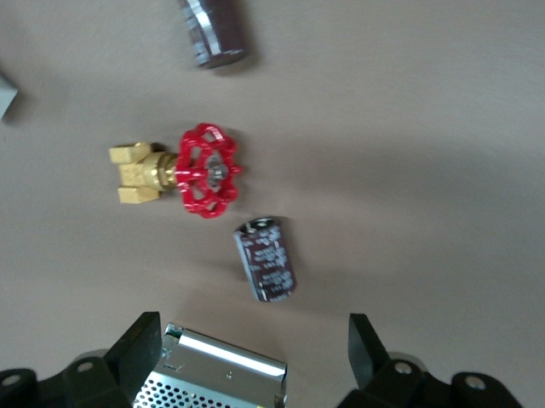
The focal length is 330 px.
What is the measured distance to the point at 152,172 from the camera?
0.606 feet

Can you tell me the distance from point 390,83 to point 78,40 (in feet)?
0.60

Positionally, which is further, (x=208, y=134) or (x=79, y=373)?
(x=208, y=134)

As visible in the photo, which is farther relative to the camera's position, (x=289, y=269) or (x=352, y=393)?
(x=289, y=269)

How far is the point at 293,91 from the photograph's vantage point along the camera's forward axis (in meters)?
0.19

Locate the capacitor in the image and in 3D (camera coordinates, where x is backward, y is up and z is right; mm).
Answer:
(266, 259), at (-199, -31, -5)

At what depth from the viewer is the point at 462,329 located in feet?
0.75

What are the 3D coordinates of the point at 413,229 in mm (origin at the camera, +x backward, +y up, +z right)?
(-210, -14, 88)

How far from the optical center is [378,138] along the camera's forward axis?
0.639 feet

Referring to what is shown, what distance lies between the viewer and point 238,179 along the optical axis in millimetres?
210

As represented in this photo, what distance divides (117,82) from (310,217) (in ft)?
0.47

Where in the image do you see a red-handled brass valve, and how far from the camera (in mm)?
(204,170), 165 mm

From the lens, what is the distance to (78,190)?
22.2 centimetres

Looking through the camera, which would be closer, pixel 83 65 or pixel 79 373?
pixel 79 373

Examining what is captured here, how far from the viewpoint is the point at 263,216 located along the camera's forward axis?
0.712 ft

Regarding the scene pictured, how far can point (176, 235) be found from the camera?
227 millimetres

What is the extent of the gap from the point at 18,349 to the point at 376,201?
12.18 inches

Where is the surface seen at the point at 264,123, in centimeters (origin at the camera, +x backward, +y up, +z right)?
(-19.8, 5.0, -0.6)

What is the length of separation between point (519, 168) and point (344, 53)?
4.85 inches
